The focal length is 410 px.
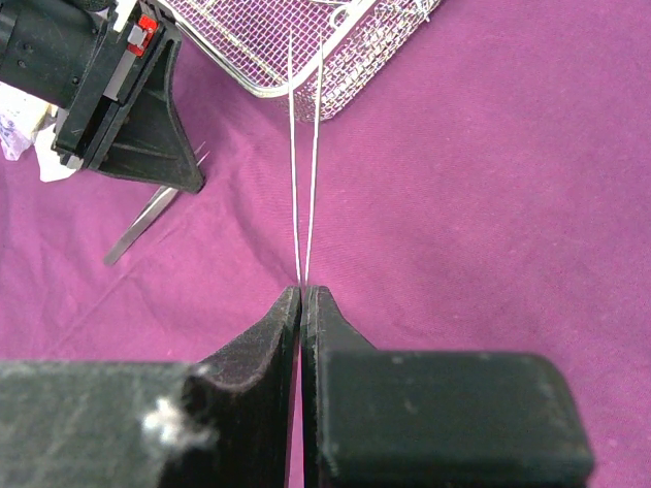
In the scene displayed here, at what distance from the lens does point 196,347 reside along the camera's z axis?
29.5cm

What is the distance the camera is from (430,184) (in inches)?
10.08

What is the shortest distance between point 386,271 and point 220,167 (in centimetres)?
15.0

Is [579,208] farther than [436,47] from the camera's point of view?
No

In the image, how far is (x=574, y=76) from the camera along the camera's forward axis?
0.237m

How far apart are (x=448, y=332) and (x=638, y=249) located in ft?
0.358

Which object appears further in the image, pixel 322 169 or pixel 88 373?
pixel 322 169

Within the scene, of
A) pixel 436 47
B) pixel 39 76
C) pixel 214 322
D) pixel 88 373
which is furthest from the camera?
pixel 214 322

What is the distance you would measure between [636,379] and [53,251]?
0.435 m

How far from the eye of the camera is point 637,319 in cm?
20.9

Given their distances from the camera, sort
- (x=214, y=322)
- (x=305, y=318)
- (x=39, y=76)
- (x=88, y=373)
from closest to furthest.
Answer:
(x=88, y=373), (x=305, y=318), (x=39, y=76), (x=214, y=322)

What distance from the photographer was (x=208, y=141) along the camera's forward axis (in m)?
0.317

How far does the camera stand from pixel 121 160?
26.3 centimetres

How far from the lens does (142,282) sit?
31.9cm

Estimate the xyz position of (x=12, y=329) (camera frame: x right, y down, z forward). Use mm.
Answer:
(-283, 77, 363)

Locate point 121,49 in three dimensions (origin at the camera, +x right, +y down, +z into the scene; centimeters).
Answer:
(-10.4, -9.9, 20.5)

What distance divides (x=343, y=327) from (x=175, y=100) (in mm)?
304

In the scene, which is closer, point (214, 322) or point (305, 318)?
point (305, 318)

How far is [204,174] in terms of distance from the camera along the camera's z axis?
1.033 ft

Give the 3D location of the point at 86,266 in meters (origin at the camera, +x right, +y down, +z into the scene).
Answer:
(-0.204, 0.019, 0.343)

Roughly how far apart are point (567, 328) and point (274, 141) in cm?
22.2

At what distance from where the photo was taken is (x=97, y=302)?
13.09 inches

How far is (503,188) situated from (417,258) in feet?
0.216
